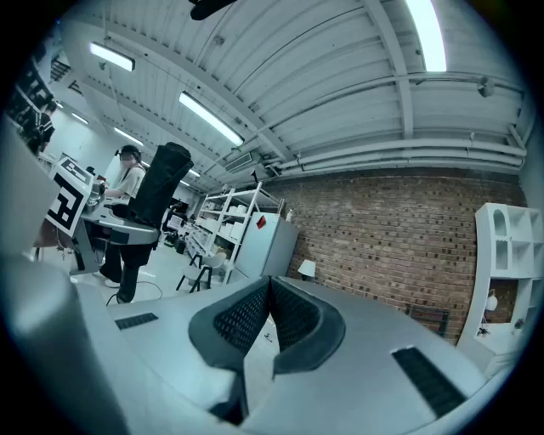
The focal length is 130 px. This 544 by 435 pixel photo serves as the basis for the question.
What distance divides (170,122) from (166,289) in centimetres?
340.9

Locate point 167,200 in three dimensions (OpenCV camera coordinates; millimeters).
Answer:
(-178, -25, 183)

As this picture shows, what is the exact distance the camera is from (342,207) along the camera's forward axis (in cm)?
157.6

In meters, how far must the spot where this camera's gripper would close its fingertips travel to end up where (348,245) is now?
1.57

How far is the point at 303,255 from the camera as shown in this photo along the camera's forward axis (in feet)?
5.58

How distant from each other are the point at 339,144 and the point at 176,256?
4.14 meters

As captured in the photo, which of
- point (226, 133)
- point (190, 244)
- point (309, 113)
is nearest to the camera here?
point (309, 113)

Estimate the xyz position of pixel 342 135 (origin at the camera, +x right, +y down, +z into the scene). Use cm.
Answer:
(99.8, -113.6, 150.9)

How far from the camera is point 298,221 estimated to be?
1.97 metres

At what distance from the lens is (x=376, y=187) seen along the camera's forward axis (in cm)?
133.0

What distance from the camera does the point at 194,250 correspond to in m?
2.66

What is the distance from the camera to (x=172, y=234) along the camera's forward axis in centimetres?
337.3

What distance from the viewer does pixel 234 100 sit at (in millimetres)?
1354

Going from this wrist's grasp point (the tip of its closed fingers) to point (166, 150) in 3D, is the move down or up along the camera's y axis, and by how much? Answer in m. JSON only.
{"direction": "up", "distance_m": 0.159}

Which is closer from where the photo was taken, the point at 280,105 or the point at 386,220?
the point at 386,220

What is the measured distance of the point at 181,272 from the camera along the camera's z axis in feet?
6.78

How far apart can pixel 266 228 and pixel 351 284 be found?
1.16 m

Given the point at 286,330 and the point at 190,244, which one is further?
the point at 190,244

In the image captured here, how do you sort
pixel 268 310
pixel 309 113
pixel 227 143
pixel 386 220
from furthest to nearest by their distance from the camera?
pixel 227 143, pixel 309 113, pixel 386 220, pixel 268 310

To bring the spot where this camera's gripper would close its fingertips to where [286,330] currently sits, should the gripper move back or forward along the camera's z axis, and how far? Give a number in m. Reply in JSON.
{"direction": "back", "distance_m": 0.030}

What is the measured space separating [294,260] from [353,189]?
4.204 feet

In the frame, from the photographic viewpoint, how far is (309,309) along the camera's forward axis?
0.07 metres

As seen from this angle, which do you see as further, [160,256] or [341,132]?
[160,256]

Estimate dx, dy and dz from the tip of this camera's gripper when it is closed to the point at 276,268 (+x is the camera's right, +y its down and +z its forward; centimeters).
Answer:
(6.0, 60.0, 142.4)

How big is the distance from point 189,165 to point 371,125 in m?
1.99

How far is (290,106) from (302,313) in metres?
2.00

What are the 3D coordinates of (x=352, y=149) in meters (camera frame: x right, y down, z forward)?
(0.953, -0.786, 1.290)
